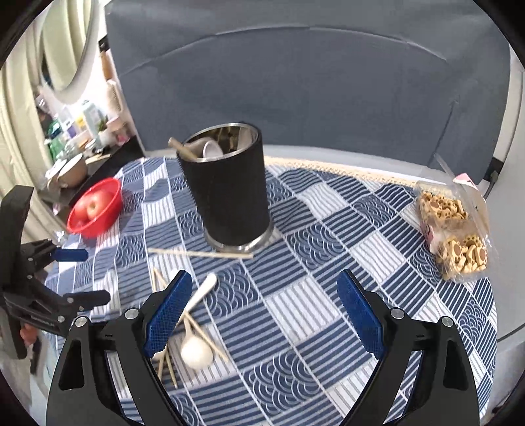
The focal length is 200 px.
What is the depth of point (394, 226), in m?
0.312
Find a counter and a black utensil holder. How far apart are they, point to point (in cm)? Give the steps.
Counter: at (328, 229), depth ≈ 32.3 cm
Black utensil holder: at (230, 197), depth ≈ 23.4 cm
Offset in the image plane ≈ 15.4 cm
Depth offset = 32.3 - 23.4 = 8.9 cm
Distance = sqrt(offset in the image plane^2 + depth offset^2) = sqrt(15.4^2 + 8.9^2) = 17.8 cm
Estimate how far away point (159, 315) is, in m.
0.073
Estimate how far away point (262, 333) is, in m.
0.222
